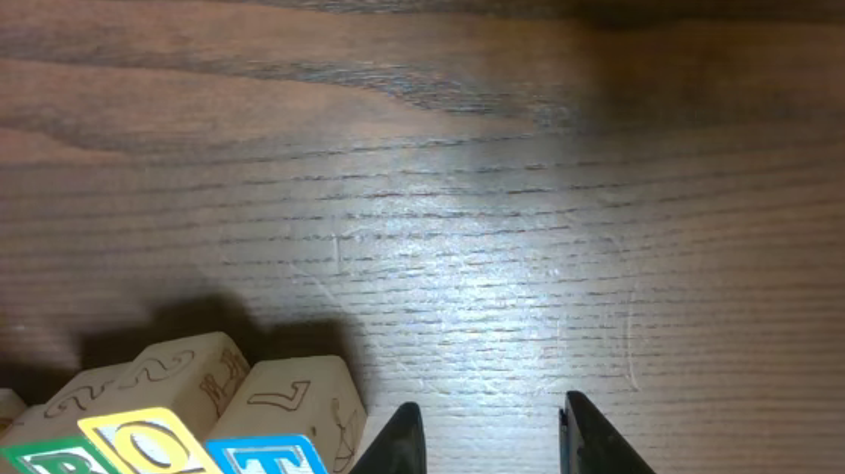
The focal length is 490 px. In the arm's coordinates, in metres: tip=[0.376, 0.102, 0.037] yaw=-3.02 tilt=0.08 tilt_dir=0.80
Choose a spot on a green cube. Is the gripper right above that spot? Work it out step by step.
Green cube: at (62, 464)
Where the gripper would land: (492, 304)
Offset right in the image ≈ -0.120 m
Offset up in the image ≈ -0.041 m
Image right, in the arm's axes = (cos(yaw), sin(yaw)) = (cos(-3.02), sin(-3.02)) = (-0.993, -0.121)
Image up, in the arm's axes = (-sin(yaw), cos(yaw)) = (0.121, -0.993)
Move = offset right · image right + offset up · image up = -0.120 · (-0.993, -0.121) + (-0.041) · (0.121, -0.993) = (0.114, 0.055) m
Target = tip + move = (0.376, 0.102) + (0.114, 0.055) = (0.490, 0.157) m
Length of the move = √(0.114² + 0.055²) = 0.127 m
Lined up (within 0.02 m)? 0.127 ≥ 0.02, so no
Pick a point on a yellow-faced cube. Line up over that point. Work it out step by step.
Yellow-faced cube: at (156, 412)
Where the gripper would land: (492, 304)
Offset right in the image ≈ -0.086 m
Offset up in the image ≈ -0.020 m
Image right, in the arm's axes = (cos(yaw), sin(yaw)) = (cos(-3.02), sin(-3.02)) = (-0.993, -0.121)
Image up, in the arm's axes = (-sin(yaw), cos(yaw)) = (0.121, -0.993)
Move = offset right · image right + offset up · image up = -0.086 · (-0.993, -0.121) + (-0.020) · (0.121, -0.993) = (0.083, 0.030) m
Target = tip + move = (0.376, 0.102) + (0.083, 0.030) = (0.459, 0.132) m
Length of the move = √(0.083² + 0.030²) = 0.088 m
Lined up to begin with (within 0.02 m)? 0.088 ≥ 0.02, so no
